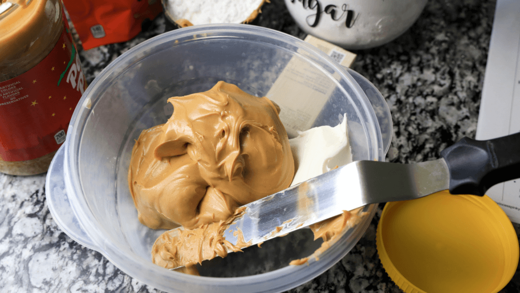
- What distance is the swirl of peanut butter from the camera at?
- 12.1 inches
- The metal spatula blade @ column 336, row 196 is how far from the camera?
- 10.8 inches
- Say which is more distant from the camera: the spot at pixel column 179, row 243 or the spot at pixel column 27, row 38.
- the spot at pixel column 179, row 243
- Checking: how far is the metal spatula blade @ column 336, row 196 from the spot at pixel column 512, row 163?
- 3.7 inches
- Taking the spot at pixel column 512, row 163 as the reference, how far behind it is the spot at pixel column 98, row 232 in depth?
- 2.0 inches
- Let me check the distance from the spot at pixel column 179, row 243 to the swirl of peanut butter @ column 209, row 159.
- 2.4 inches
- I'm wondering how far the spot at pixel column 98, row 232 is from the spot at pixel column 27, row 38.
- 4.7 inches
